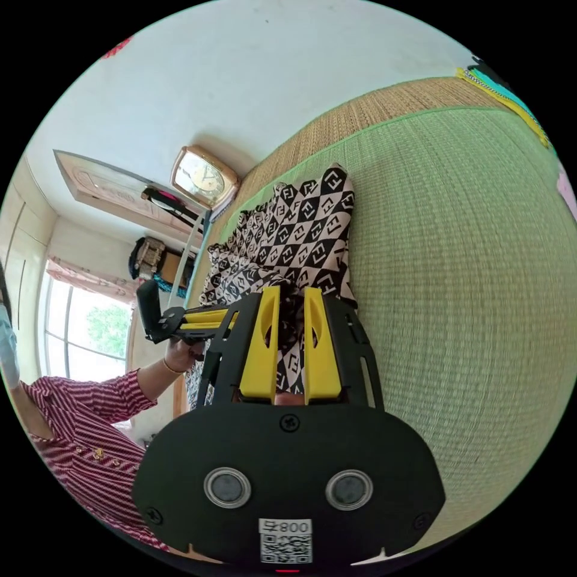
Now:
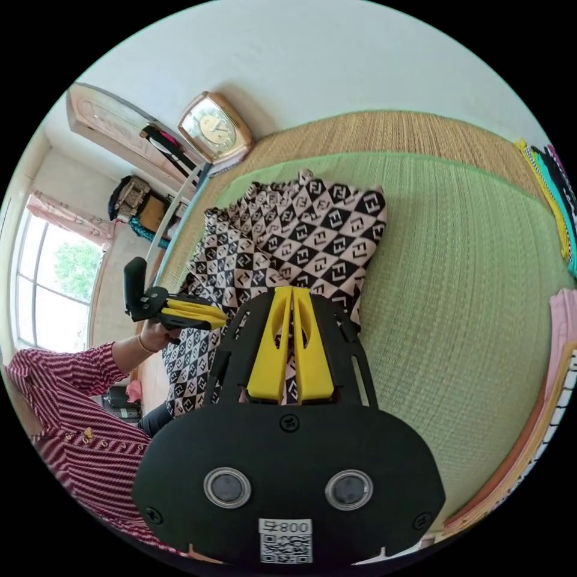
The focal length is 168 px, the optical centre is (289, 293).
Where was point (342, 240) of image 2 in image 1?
[318, 225]
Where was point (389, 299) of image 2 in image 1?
[381, 261]
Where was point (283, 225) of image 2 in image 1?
[269, 236]
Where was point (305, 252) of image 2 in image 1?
[288, 250]
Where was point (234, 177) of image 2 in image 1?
[230, 214]
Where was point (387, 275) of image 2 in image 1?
[372, 239]
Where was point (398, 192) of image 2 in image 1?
[361, 164]
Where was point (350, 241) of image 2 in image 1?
[324, 222]
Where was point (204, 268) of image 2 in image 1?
[213, 295]
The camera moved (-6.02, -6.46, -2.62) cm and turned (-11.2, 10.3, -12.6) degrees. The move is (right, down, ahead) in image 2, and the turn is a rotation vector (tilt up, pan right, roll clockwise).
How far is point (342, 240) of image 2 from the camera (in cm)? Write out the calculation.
In image 1: (318, 225)
Lens distortion: small
With the camera's turn undone = (318, 225) rotated by (11.2, -10.3, 12.6) degrees = (308, 191)
Parallax in y = 191 - 240 = -49 px
Pixels from centre = 191 - 293 = -102 px
Depth = (focal length * move down - pixels from centre * move ahead) / parallax = (168 * (-6.46) - (-102) * (-2.62)) / (-49) = (-1085.28 - 267.24) / (-49) = -1352.52 / (-49) = 27.6 cm
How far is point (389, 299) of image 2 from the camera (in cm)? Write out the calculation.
In image 1: (381, 261)
Lens distortion: too large to triangulate
Estimated depth: about 22.9 cm
